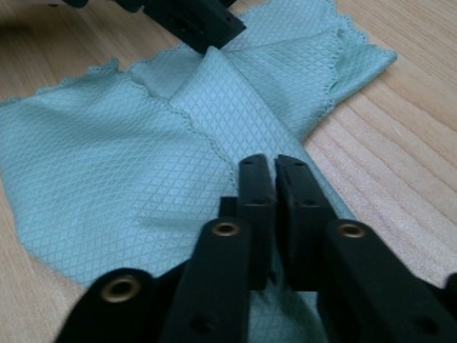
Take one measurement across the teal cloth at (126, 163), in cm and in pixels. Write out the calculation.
Physical span ≈ 13.0 cm
Edge pixels: (9, 199), (344, 98)
Apparent span = √((344 − 9)² + (199 − 98)²) = 350 px
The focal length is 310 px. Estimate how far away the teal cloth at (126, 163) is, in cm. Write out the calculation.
Depth = focal length × physical span / apparent span = 310 × 13.0 / 350 = 11.5 cm
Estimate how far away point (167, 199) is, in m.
0.099
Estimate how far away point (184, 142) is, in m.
0.109
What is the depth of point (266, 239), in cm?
7.4
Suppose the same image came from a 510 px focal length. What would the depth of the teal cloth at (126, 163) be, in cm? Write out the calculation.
Depth = focal length × physical span / apparent span = 510 × 13.0 / 350 = 18.9 cm
